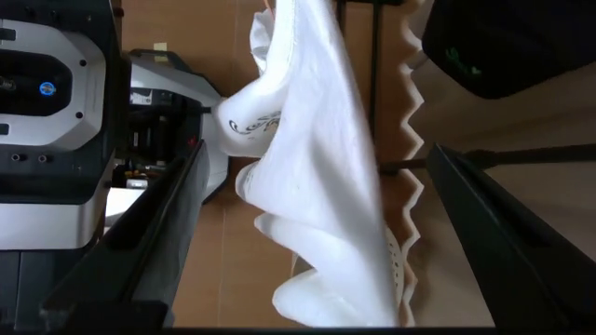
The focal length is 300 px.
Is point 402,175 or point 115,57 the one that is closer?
point 115,57

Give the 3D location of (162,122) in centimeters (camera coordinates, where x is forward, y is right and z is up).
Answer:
(101.8, -44.6, 15.6)

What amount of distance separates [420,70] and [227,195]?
0.962 m

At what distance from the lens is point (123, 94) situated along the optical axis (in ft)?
1.462

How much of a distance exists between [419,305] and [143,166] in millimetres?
1232

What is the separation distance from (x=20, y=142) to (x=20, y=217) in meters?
0.084

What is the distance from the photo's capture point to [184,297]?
3.948 feet

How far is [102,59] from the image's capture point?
0.378 meters

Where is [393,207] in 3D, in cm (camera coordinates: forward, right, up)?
(128.2, 42.4, -16.9)

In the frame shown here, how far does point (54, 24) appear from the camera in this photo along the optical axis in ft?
1.184

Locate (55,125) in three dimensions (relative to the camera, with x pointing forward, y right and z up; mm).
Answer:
(349, -279, 51)

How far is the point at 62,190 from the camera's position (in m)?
0.354

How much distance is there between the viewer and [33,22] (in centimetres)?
35.1

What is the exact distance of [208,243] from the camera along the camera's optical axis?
1.212 meters

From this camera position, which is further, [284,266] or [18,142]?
[284,266]

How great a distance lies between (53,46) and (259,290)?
1.100m

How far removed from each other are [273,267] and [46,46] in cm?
106.6

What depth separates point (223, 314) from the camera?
1.218 meters

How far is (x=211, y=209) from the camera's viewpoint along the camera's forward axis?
1215 millimetres

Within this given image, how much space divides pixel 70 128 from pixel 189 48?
36.34 inches
